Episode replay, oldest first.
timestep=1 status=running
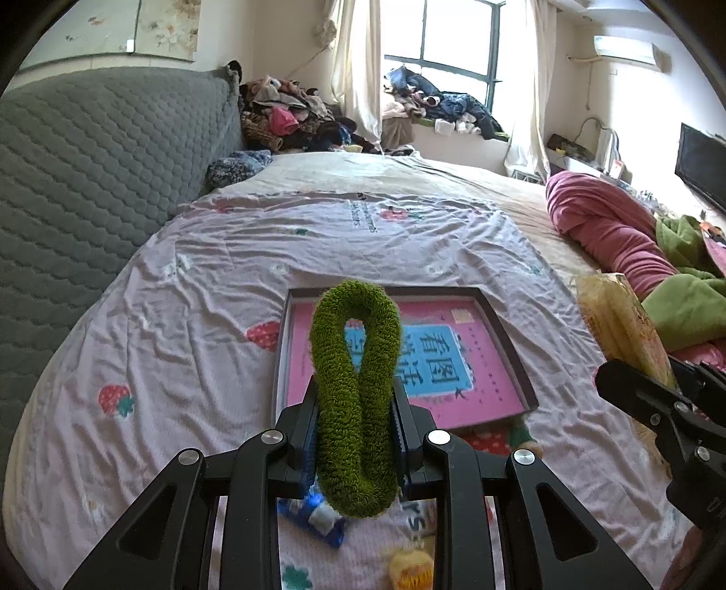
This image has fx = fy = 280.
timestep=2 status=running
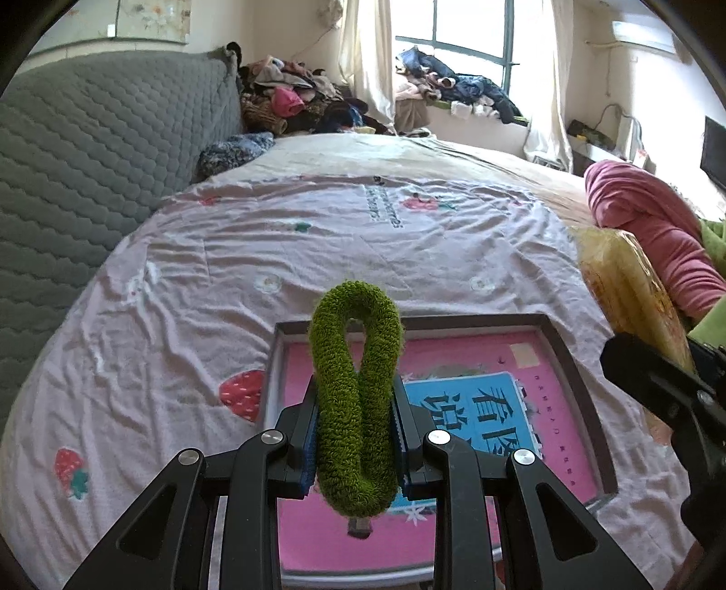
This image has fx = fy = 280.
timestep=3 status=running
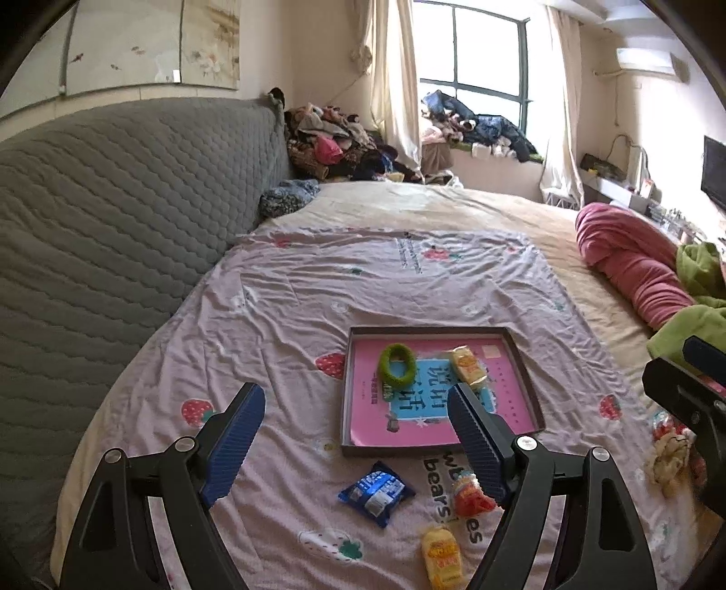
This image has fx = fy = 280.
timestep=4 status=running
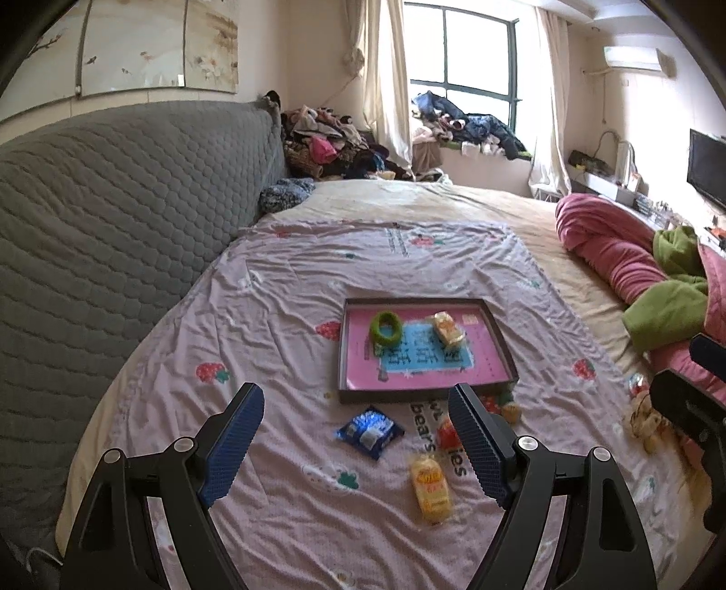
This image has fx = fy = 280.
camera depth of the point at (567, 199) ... 0.814 m
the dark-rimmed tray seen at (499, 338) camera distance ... 0.496 m
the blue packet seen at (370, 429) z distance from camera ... 0.367 m
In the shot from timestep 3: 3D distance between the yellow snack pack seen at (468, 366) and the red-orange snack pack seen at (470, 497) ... 0.224 m
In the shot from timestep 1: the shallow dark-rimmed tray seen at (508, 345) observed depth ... 0.349 m
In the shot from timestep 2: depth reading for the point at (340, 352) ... 0.109 m
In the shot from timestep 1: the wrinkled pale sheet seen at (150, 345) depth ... 0.333 m
